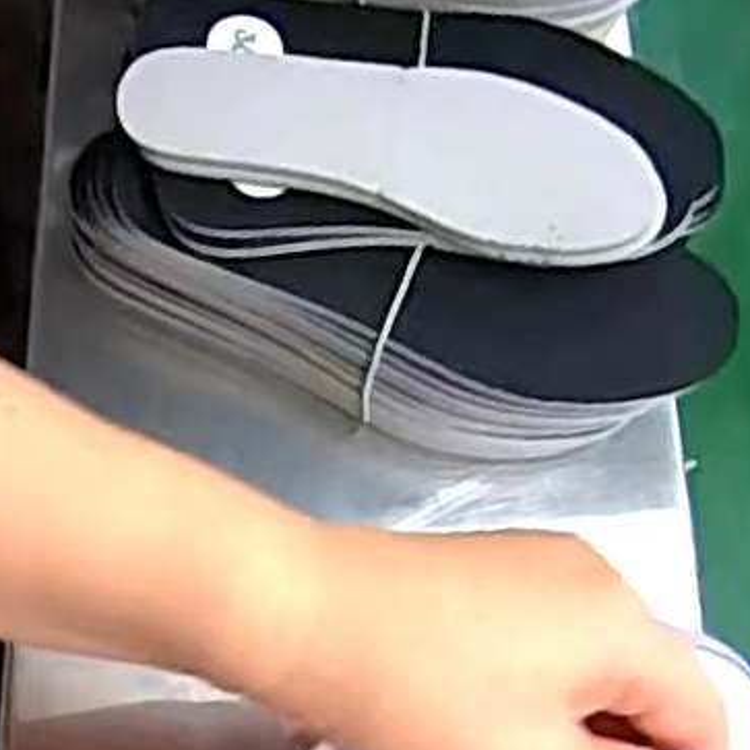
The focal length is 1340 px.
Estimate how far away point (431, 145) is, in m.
0.443
